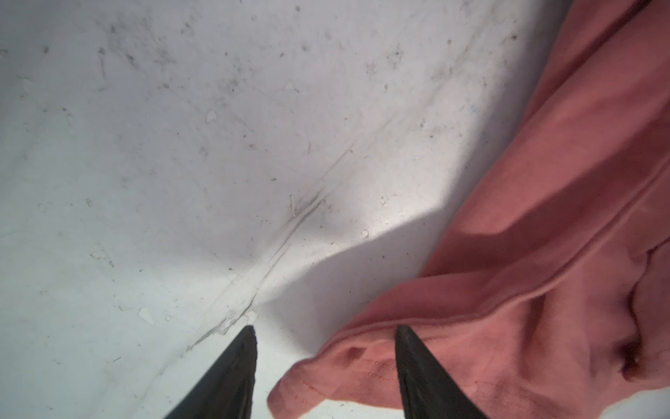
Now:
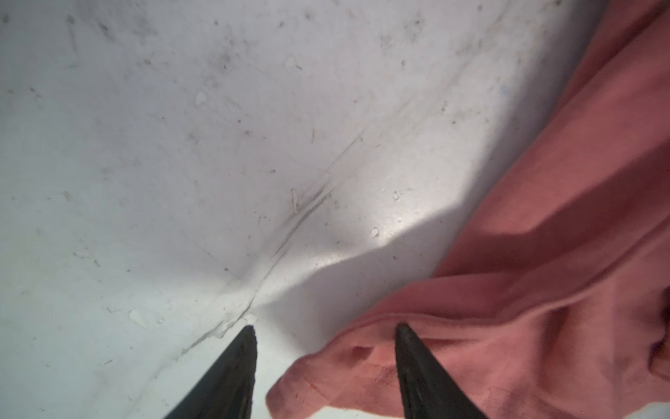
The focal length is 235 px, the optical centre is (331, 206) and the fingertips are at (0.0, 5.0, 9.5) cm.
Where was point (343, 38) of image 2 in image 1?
[335, 66]
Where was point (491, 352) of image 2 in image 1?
[475, 345]
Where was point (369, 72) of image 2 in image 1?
[357, 94]
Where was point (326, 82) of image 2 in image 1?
[320, 103]
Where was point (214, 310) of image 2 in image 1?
[218, 308]
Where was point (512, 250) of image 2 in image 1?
[487, 249]
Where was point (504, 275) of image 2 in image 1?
[482, 273]
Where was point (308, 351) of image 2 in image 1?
[306, 351]
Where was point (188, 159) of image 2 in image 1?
[198, 169]
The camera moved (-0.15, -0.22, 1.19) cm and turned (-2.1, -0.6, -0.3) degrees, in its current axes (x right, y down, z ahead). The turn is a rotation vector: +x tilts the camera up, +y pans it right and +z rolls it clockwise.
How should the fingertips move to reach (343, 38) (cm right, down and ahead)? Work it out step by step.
In image 1: (335, 66)
Lens distortion: small
With the camera's turn undone = (335, 66) rotated by (2.1, 0.6, 0.3) degrees = (338, 54)
Shift in y = 54 - 38 = 16 px
Pixels from centre = 54 - 206 = -152 px
Depth = (focal length · move down - pixels from centre · move ahead) / shift = (235 · (-0.22) - (-152) · 1.19) / 16 = (-51.7 - (-180.88)) / 16 = 129.18 / 16 = 8.1 cm
Right of the camera ≈ 0.4 cm
Down from the camera ≈ -5.4 cm
Offset = (right, down, depth) - fingertips = (0.4, -5.4, 8.1) - (0.0, 5.0, 9.5) = (0.4, -10.4, -1.4) cm
Between the fingers? no
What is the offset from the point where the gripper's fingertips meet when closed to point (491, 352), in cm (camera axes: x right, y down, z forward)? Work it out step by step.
In image 1: (475, 345)
Lens distortion: small
With the camera's turn undone = (475, 345) rotated by (2.1, 0.6, 0.3) degrees = (475, 335)
Shift in y = 335 - 352 = -17 px
Pixels from centre = 335 - 206 = 129 px
Depth = (focal length · move down - pixels from centre · move ahead) / shift = (235 · (-0.22) - 129 · 1.19) / (-17) = (-51.7 - 153.51) / (-17) = -205.21 / (-17) = 12.1 cm
Right of the camera ≈ 8.3 cm
Down from the camera ≈ 7.1 cm
Offset = (right, down, depth) - fingertips = (8.3, 7.1, 12.1) - (0.0, 5.0, 9.5) = (8.3, 2.1, 2.6) cm
Between the fingers? no
